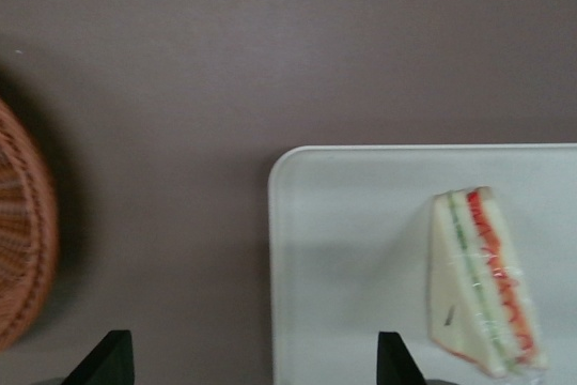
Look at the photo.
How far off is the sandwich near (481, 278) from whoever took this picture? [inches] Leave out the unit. 12.2
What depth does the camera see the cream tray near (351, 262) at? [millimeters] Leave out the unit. 378
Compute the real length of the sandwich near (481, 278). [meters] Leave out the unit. 0.147
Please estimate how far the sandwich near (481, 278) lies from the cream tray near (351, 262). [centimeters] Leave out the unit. 11.1
